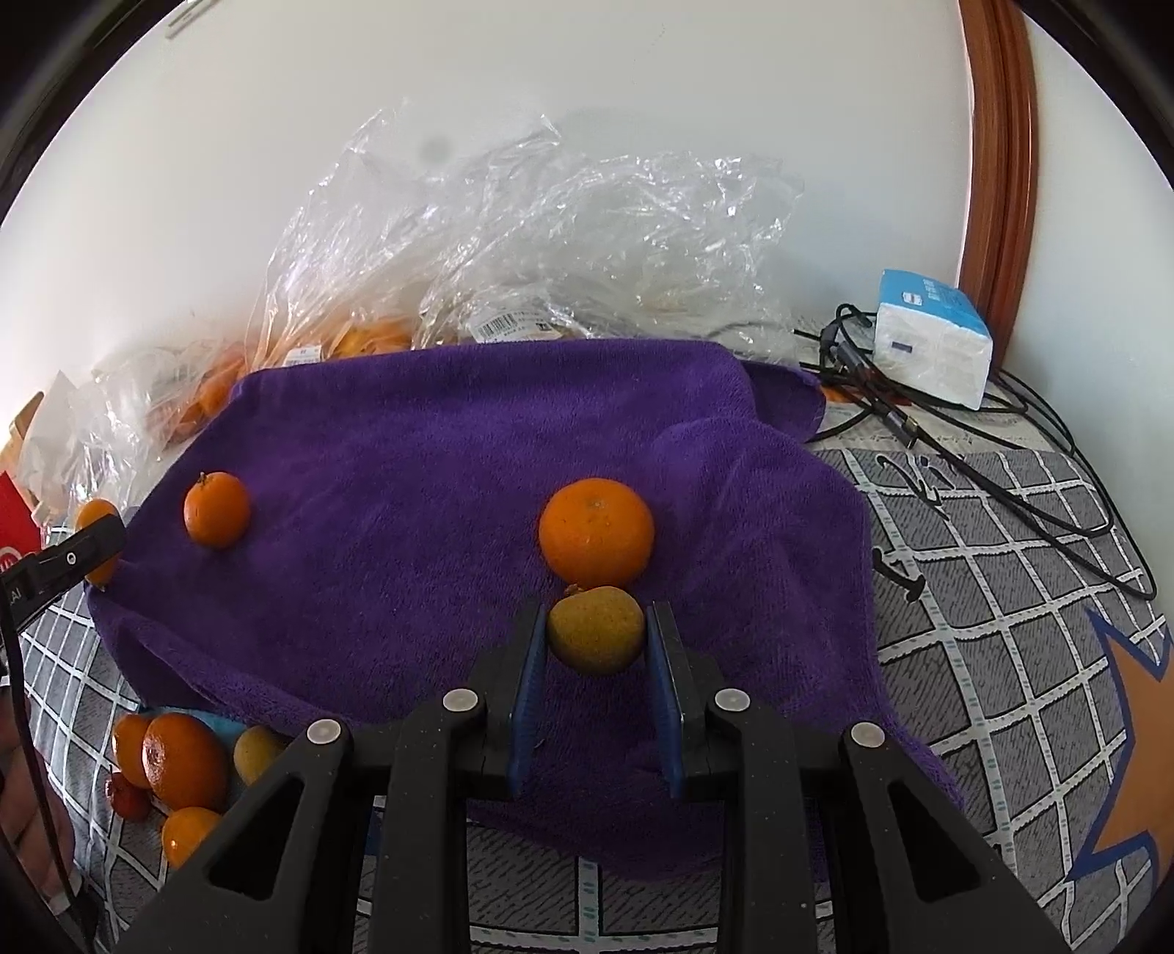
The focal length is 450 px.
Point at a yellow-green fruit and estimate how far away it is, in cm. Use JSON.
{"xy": [595, 630], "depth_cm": 10.7}
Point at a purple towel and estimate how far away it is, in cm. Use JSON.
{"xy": [412, 469], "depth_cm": 21.3}
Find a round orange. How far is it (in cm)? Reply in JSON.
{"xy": [595, 530], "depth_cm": 14.3}
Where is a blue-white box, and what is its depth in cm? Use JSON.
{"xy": [931, 344], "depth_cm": 22.5}
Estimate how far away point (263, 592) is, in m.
0.16
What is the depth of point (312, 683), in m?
0.13
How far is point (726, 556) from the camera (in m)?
0.14
